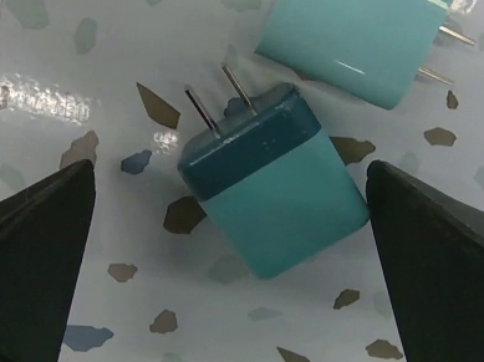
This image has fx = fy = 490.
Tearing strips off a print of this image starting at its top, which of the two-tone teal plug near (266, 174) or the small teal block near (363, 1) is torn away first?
the small teal block
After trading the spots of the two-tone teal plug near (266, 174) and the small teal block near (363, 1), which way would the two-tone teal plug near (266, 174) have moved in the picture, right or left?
right
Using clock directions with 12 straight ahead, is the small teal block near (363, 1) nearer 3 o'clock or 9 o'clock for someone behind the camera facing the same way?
3 o'clock
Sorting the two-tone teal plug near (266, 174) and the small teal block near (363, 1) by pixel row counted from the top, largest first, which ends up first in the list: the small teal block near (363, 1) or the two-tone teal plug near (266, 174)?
the two-tone teal plug
